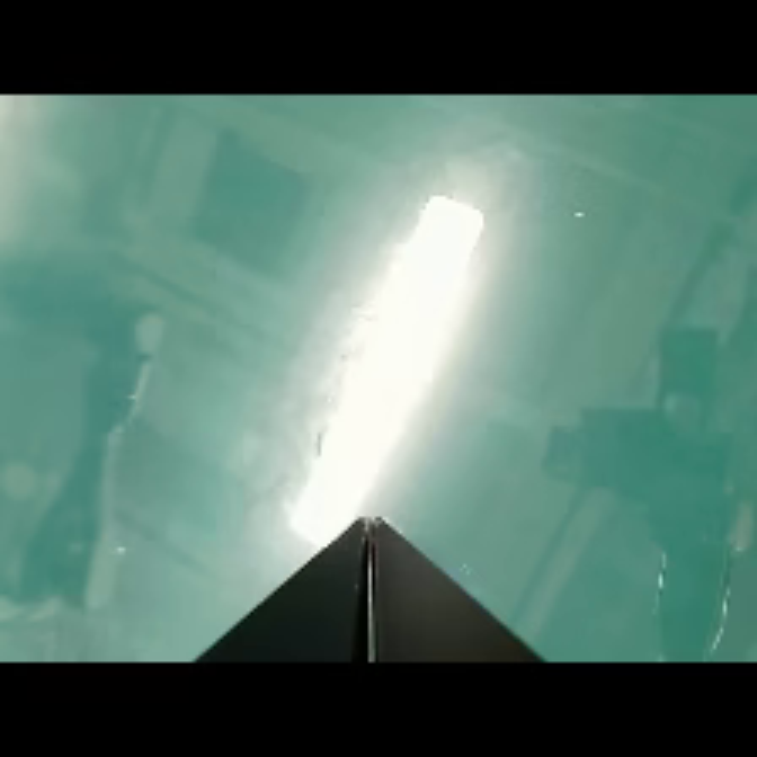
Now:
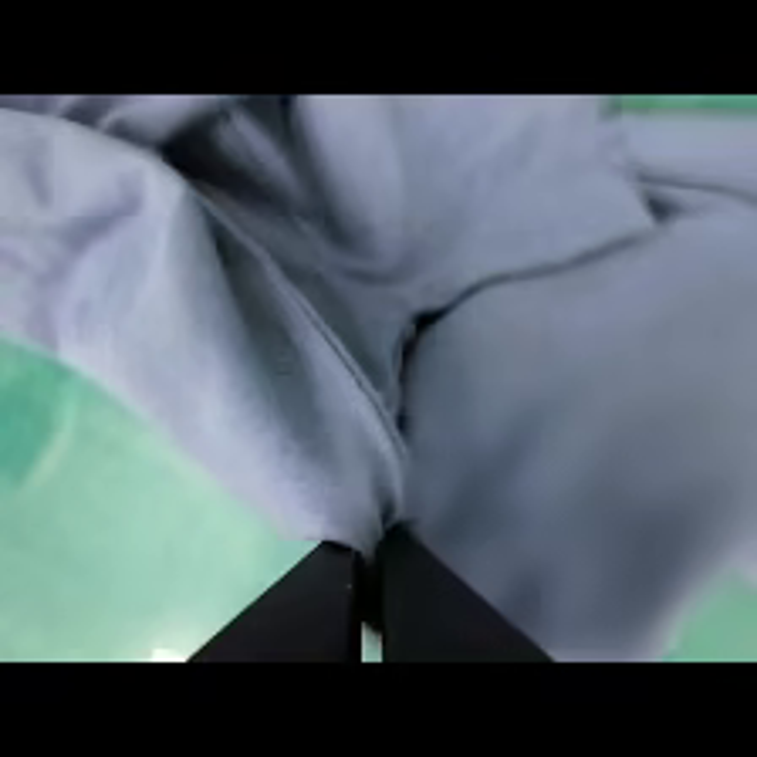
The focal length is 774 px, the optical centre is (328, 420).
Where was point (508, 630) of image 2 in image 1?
on the gripper
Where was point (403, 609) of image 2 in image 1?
on the gripper
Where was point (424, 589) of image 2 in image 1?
on the gripper
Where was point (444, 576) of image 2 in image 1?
on the gripper
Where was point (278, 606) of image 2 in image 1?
on the gripper
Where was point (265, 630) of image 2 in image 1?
on the gripper
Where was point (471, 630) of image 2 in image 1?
on the gripper
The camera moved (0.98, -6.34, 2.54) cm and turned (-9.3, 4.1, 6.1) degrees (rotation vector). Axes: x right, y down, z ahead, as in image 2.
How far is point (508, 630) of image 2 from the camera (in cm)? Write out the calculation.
Match in image 1: it moves with the camera, so can't triangulate
Estimated depth ≈ 11.5 cm
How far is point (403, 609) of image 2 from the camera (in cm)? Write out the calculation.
Match in image 1: it moves with the camera, so can't triangulate
Estimated depth ≈ 12.4 cm
